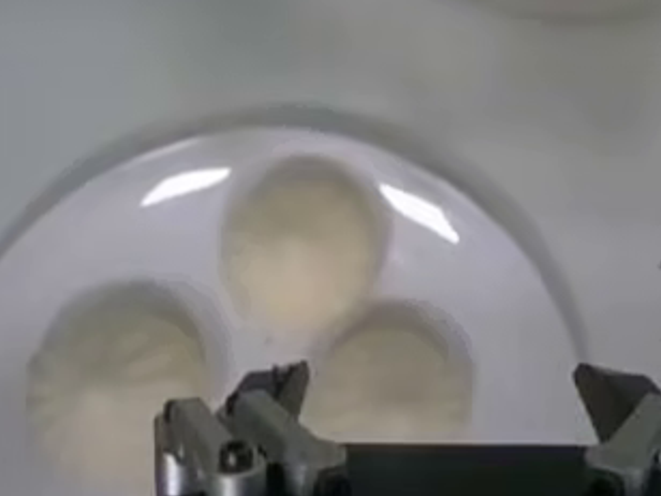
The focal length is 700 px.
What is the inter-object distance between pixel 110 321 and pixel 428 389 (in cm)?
16.0

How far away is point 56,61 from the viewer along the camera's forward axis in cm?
39.6

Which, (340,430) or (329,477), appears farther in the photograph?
(340,430)

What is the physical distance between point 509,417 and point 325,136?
0.576 ft

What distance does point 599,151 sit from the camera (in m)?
0.399

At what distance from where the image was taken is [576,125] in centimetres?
40.1

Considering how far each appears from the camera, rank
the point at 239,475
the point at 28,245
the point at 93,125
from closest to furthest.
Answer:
the point at 239,475 < the point at 28,245 < the point at 93,125

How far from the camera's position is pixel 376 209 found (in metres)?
0.371

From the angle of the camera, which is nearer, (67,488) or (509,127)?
(67,488)

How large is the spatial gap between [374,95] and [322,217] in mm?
86

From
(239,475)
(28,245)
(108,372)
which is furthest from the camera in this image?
(28,245)

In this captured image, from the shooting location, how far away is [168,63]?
1.307ft

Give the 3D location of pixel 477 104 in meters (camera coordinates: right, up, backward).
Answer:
(0.086, 0.084, -0.401)

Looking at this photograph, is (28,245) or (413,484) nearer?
(413,484)

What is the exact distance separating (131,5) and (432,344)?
252 millimetres

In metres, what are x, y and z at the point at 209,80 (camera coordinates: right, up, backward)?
(-0.066, 0.094, -0.397)

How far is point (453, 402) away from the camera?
367mm

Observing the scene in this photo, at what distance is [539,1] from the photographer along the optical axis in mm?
407

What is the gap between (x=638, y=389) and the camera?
0.627 feet

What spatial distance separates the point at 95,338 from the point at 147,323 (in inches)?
0.93

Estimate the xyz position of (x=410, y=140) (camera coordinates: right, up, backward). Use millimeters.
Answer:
(47, 61, -396)

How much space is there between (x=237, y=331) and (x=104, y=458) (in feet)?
0.278

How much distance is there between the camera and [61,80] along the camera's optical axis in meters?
0.395
